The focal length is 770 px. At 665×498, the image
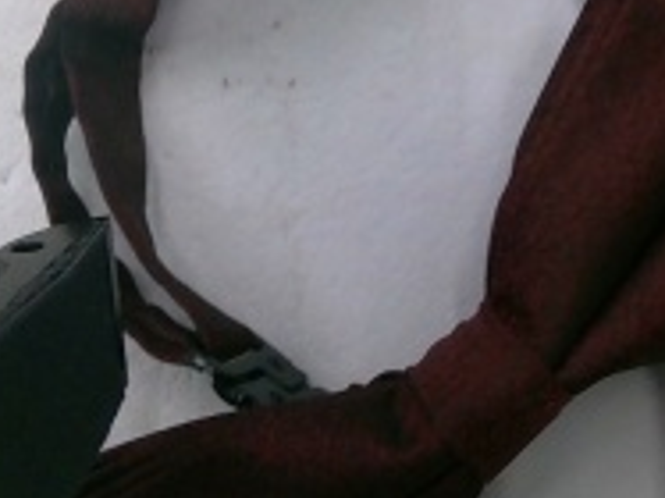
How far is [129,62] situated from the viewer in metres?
0.142

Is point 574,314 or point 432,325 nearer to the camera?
point 574,314

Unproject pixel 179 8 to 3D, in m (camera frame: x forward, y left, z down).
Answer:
(0.144, 0.029, -0.045)

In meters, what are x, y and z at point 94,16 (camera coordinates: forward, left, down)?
(0.127, 0.039, -0.039)

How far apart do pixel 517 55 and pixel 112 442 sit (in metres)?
0.091

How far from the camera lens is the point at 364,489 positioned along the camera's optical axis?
8.7cm

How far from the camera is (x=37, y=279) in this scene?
0.263 feet

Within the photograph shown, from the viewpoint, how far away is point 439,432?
8.7 centimetres

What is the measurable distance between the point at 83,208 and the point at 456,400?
3.25 inches

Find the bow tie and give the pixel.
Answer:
(599, 275)

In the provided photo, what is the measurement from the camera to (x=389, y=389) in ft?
0.301

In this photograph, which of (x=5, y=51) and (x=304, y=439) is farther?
(x=5, y=51)

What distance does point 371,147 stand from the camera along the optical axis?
0.433 feet

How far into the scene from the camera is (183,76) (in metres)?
0.141

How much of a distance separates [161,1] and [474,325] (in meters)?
0.091

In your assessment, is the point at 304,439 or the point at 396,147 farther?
the point at 396,147

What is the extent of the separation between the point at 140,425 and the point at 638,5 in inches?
3.70

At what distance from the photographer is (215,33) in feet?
0.464
